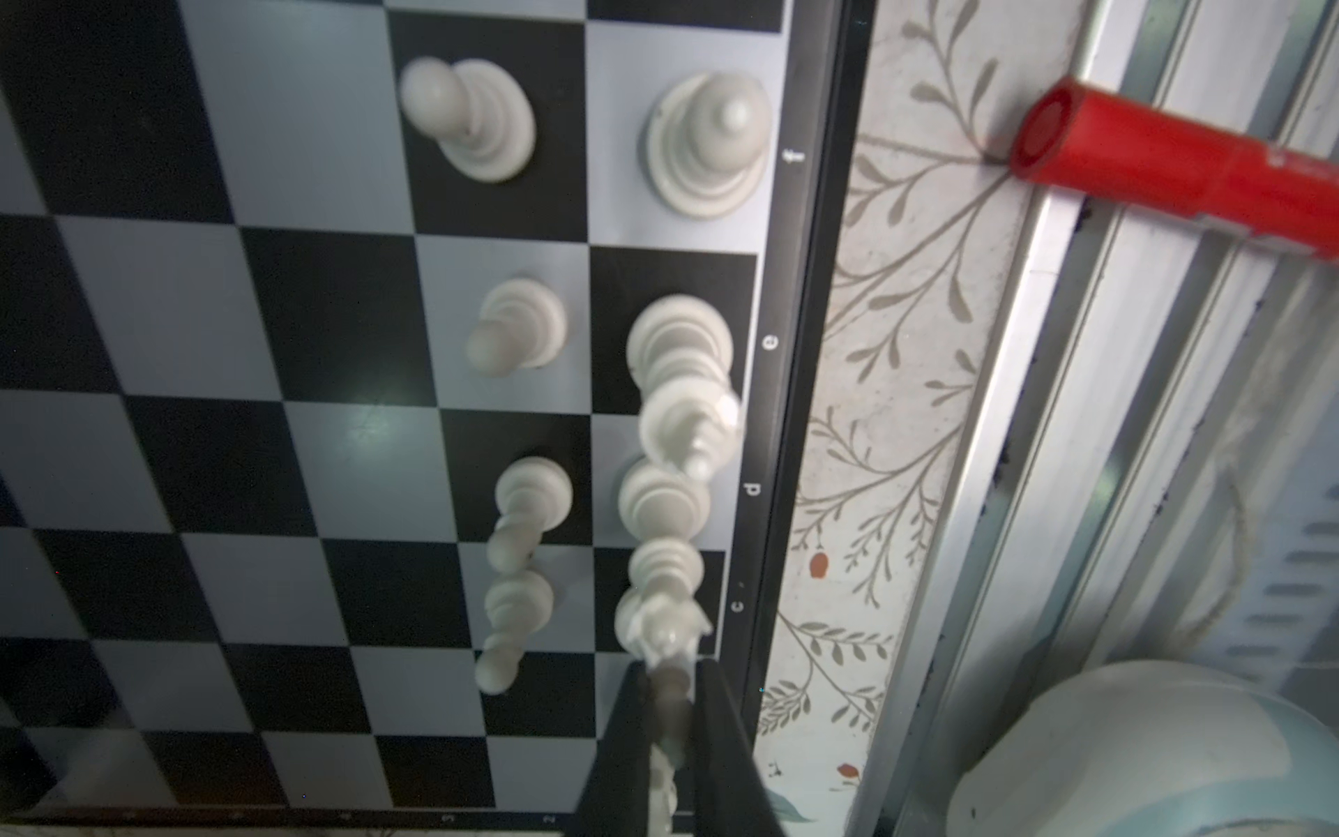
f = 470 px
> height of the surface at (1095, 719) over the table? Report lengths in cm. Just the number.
2.1
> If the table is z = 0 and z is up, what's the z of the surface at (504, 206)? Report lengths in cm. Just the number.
1.8
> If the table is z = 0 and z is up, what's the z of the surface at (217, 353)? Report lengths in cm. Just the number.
1.7
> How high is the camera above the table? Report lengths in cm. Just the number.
10.9
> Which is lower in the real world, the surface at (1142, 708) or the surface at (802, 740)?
surface at (802, 740)
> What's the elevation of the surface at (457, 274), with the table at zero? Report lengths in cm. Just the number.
1.7
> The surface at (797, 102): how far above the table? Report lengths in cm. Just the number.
1.7
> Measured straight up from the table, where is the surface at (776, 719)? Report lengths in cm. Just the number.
0.0
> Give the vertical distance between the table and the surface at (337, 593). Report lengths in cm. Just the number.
1.7
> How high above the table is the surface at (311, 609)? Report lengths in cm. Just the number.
1.7
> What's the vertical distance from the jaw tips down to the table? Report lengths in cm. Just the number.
4.2
